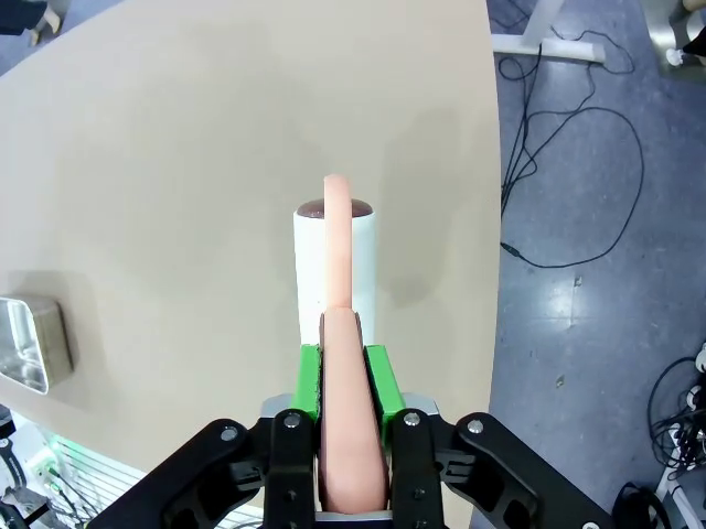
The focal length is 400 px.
**Question:** Under 0.41m from the camera, the lint roller at (337, 258)?
(a) No
(b) Yes
**Answer:** b

**Question:** does point (423, 43) sit closer to the lens than point (502, 477) does
(a) No
(b) Yes
**Answer:** a

**Question:** Could you figure out which of point (490, 278) and point (473, 467) is farther away?
(a) point (473, 467)
(b) point (490, 278)
**Answer:** b

**Question:** In terms of depth, which comes first from the camera: point (226, 120) or point (559, 57)?
(a) point (559, 57)
(b) point (226, 120)
**Answer:** b

**Question:** Need depth of point (487, 281) from the camera.
(a) 0.150m
(b) 0.037m
(c) 0.304m
(d) 0.074m
**Answer:** c

